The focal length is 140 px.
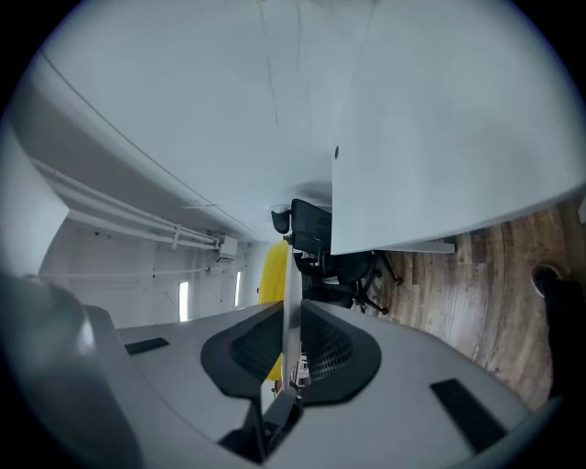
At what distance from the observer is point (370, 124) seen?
288mm

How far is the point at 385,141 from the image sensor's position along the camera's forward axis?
235mm

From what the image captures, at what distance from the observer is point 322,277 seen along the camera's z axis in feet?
4.60

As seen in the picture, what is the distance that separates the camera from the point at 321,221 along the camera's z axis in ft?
4.44

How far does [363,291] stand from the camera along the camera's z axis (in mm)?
1470

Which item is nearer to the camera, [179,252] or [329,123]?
[329,123]

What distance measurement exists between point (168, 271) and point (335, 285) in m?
3.27

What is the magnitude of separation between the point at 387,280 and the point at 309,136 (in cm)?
147.0

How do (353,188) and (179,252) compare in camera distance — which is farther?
(179,252)

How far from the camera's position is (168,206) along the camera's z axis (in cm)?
202.5

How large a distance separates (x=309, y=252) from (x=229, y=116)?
202.4 centimetres

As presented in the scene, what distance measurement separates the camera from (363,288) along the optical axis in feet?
4.82

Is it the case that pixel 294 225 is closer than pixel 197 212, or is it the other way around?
pixel 294 225

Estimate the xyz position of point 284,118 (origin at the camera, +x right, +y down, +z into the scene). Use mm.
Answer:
(-54, -585, 589)

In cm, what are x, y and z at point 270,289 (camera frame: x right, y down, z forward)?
(-2.4, 5.5, 12.9)

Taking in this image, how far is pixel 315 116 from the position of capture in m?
0.56

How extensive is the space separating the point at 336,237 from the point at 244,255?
18.903 ft

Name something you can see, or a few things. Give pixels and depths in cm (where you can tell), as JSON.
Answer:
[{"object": "yellow corn", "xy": [273, 276], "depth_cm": 13.2}, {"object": "plate", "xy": [291, 303]}]
